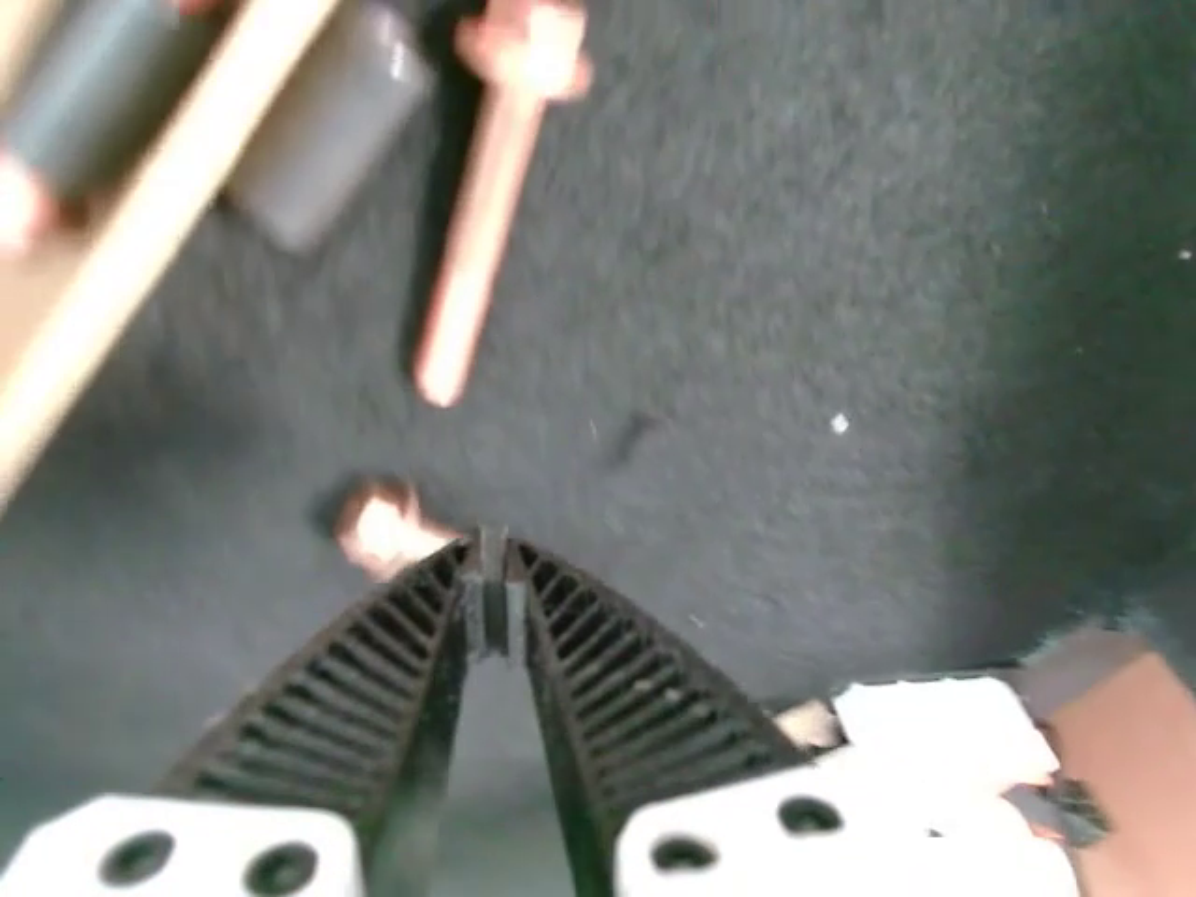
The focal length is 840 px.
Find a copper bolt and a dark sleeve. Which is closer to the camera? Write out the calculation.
Copper bolt: pixel (385, 531), depth ~ 18.7 cm
Dark sleeve: pixel (339, 122), depth ~ 13.1 cm
Depths: 13.1 < 18.7
Closer to the camera: dark sleeve
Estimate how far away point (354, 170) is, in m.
0.14
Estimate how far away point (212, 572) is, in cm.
18.7
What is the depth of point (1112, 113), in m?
0.16
